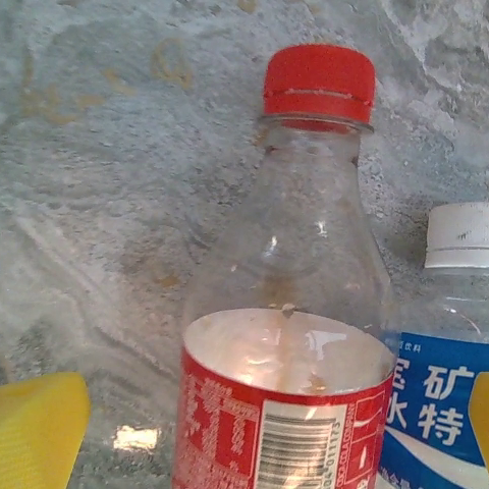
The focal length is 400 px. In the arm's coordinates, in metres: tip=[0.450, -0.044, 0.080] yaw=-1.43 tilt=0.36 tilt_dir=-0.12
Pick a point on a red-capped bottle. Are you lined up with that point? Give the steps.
Red-capped bottle: pixel (293, 306)
Where the gripper would land: (278, 395)
Error right in the picture ≈ 0.006 m
Error up in the picture ≈ 0.018 m
Picture right, in the arm's axes = (cos(yaw), sin(yaw)) = (cos(-1.43), sin(-1.43)) = (0.140, -0.990)
Picture up, in the arm's axes = (-sin(yaw), cos(yaw)) = (0.990, 0.140)
Move = error right · picture right + error up · picture up = 0.006 · (0.140, -0.990) + 0.018 · (0.990, 0.140) = (0.019, -0.003) m
Goal = tip + move = (0.450, -0.044) + (0.019, -0.003) = (0.469, -0.047) m
Length of the move = √(0.019² + (-0.003)²) = 0.019 m
Lined up (within 0.02 m)? 0.019 < 0.02, so yes
